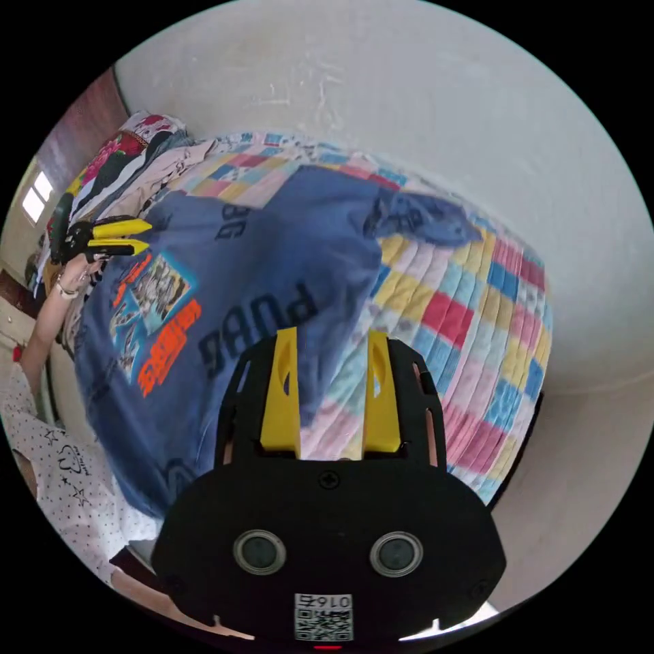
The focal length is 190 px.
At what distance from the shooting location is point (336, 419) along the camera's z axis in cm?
19.6

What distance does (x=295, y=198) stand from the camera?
0.829 ft

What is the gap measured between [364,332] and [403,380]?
147 millimetres

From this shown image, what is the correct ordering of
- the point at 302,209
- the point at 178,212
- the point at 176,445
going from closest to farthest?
the point at 176,445 → the point at 302,209 → the point at 178,212

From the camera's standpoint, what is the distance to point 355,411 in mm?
197

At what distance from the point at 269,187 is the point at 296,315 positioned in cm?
30.3

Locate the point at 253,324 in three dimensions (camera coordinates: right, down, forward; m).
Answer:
(-0.092, -0.009, 0.224)

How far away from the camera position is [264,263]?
0.245 meters

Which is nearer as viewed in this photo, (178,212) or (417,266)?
(417,266)

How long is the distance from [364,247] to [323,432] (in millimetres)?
243

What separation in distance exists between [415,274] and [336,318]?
0.443 ft

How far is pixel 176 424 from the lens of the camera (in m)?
0.183

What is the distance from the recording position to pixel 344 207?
0.837ft

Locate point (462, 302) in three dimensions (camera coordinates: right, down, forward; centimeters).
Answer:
(19.1, -4.1, 23.2)

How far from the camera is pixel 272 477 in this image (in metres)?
0.044

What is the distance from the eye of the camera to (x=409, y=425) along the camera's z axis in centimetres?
6.3

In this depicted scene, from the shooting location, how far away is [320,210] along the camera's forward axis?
252 millimetres

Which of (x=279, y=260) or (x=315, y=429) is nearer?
(x=315, y=429)

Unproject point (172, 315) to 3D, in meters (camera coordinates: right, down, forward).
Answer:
(-0.234, -0.025, 0.229)

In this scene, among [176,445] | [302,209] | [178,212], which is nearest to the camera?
[176,445]

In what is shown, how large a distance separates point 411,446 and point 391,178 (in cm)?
43.4

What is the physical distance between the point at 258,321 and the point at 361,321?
0.413 feet

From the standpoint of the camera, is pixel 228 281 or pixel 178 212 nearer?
pixel 228 281
